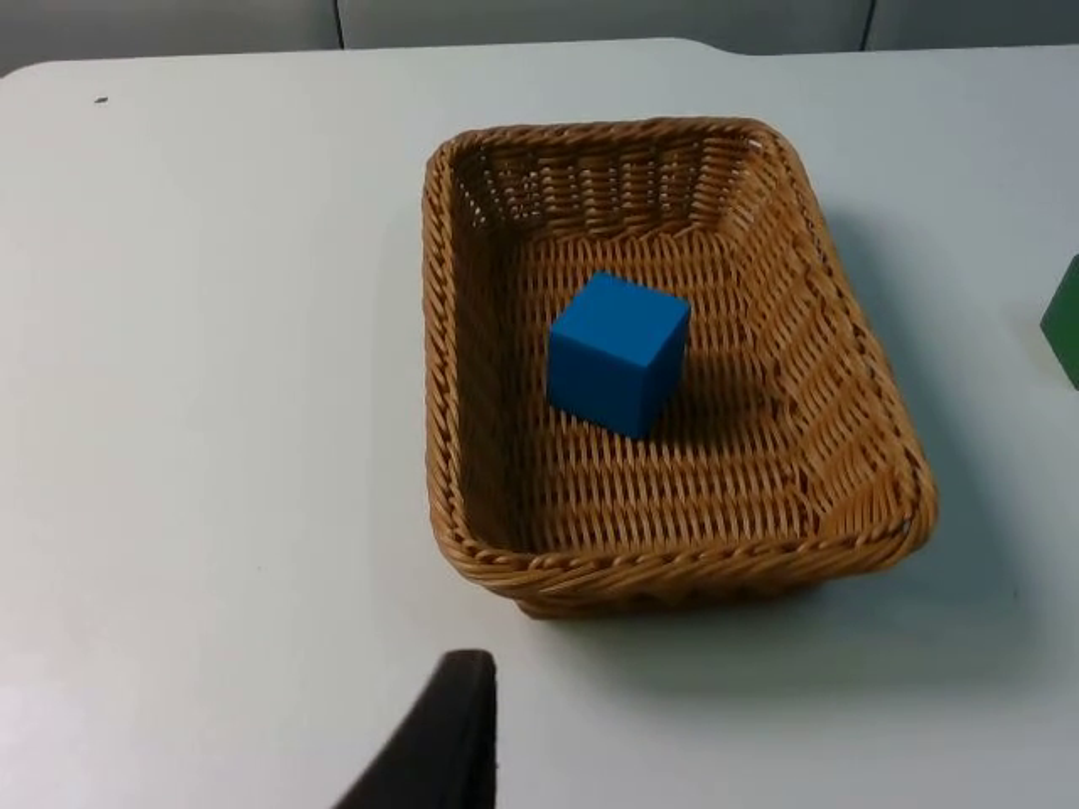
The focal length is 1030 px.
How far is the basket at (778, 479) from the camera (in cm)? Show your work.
Actual span ≈ 20.2 cm
Edges: (426, 383), (876, 339)
Span in pixels = √((876 − 426)² + (383 − 339)²) = 452 px
Depth = focal length × actual span ÷ span in pixels = 1030 × 20.2 ÷ 452 = 46.0 cm
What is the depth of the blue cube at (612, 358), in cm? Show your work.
Actual span ≈ 7.0 cm
Edges: (591, 422), (637, 284)
Span in pixels = √((637 − 591)² + (422 − 284)²) = 145 px
Depth = focal length × actual span ÷ span in pixels = 1030 × 7.0 ÷ 145 = 49.7 cm
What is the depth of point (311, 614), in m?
0.452
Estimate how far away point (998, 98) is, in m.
0.712
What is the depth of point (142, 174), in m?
0.660
